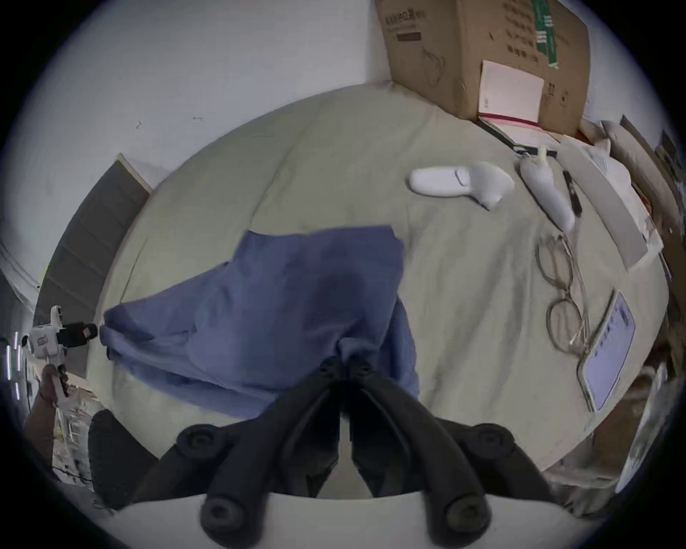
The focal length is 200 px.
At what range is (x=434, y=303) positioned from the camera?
165mm

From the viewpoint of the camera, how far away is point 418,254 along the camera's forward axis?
0.628 ft

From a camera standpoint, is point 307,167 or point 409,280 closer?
point 409,280

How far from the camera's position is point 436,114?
0.341 m

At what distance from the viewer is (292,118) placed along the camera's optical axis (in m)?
0.515

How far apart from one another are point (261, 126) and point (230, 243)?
1.938 ft

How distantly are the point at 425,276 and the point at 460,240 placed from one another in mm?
60

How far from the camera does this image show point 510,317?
13.9 cm

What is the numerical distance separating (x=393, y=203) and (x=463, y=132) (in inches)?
10.35

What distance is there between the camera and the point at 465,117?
32.0 cm

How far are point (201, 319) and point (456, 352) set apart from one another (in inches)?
10.79

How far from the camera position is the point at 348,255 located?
0.195m

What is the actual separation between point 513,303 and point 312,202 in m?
0.264

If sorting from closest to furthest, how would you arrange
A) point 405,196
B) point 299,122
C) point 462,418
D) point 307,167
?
point 462,418 → point 405,196 → point 307,167 → point 299,122

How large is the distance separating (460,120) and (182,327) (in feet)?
2.091

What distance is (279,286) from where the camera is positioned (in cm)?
20.1

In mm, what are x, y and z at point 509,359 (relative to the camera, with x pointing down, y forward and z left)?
(71, 124, -141)

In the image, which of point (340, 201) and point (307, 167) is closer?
point (340, 201)

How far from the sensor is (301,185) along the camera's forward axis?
28.8cm

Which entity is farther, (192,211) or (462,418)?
(192,211)

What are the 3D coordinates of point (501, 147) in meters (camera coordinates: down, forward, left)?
(-0.233, 0.247, -0.289)

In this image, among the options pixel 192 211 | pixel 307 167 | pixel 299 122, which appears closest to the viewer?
pixel 307 167

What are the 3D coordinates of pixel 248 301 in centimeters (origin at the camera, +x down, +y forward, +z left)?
(2.8, 20.3, 10.2)
